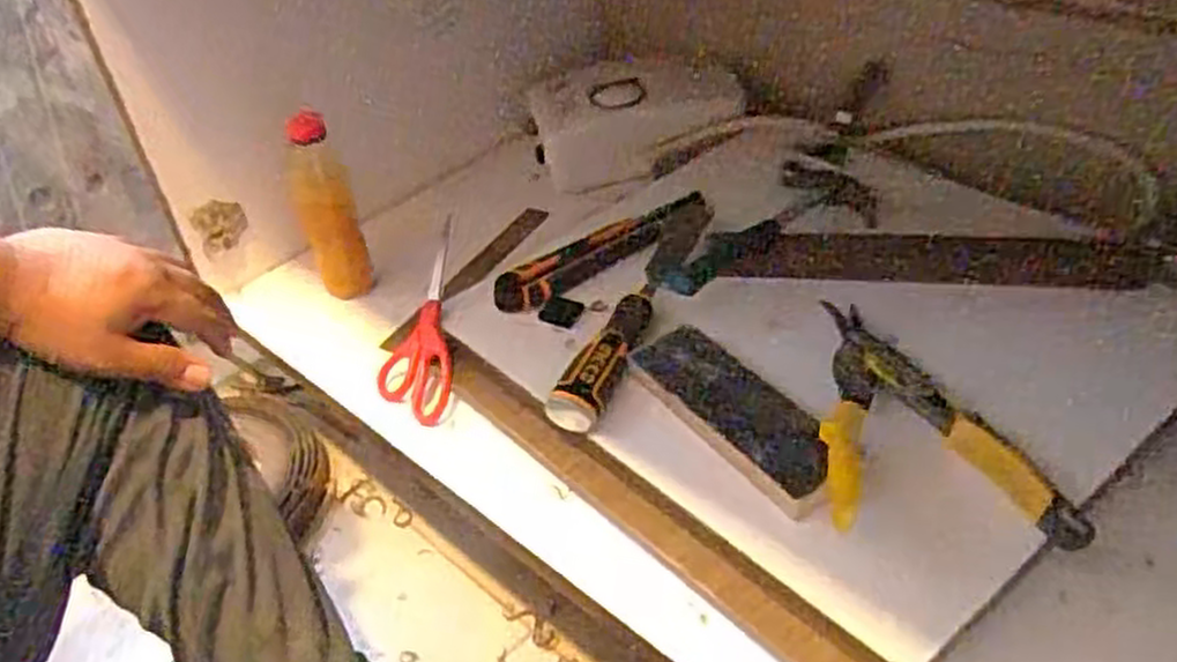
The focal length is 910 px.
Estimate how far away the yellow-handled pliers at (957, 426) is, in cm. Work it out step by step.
Edge pixels: (822, 305), (1095, 537)
True size parallel to the image plane ≈ 23.4 cm
Apparent size = √((1095 − 822)² + (537 − 305)²) = 358 px
Depth = focal length × true size / apparent size = 910 × 23.4 / 358 = 59.5 cm
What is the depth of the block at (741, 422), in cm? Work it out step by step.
Edge pixels: (642, 345), (822, 501)
True size parallel to the image plane ≈ 16.3 cm
Apparent size = √((822 − 642)² + (501 − 345)²) = 238 px
Depth = focal length × true size / apparent size = 910 × 16.3 / 238 = 62.3 cm
